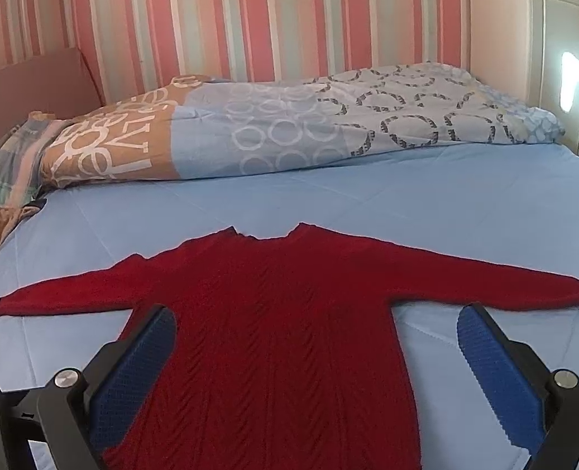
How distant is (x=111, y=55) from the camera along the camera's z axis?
1610 millimetres

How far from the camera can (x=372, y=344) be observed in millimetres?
424

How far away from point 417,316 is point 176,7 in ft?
6.03

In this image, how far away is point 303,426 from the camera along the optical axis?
339 millimetres

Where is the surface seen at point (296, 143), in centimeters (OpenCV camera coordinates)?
(1.8, -24.5, 90.1)

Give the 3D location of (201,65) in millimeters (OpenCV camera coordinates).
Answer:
(-488, -903, 1663)

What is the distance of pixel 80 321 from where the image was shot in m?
0.52

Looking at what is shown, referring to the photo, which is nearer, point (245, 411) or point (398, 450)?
point (398, 450)

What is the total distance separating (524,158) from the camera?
0.83 m

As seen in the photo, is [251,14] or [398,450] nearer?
[398,450]

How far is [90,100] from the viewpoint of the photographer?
5.446ft

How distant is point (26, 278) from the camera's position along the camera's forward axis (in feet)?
2.07

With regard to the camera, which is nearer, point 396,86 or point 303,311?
point 303,311

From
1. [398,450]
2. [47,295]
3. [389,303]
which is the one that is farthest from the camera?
[47,295]

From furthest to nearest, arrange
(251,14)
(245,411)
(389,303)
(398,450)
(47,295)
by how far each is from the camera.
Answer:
(251,14) → (47,295) → (389,303) → (245,411) → (398,450)

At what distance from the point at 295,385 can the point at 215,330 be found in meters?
0.15

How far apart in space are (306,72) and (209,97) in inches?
30.10

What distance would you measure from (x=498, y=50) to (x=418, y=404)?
5.279 feet

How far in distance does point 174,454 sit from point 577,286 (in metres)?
0.63

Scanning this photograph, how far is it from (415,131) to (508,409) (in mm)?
927

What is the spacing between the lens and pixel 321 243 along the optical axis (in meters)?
0.63

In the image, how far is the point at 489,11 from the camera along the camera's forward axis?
1210 mm

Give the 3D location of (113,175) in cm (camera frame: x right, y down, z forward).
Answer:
(-55.8, -17.7, 97.4)
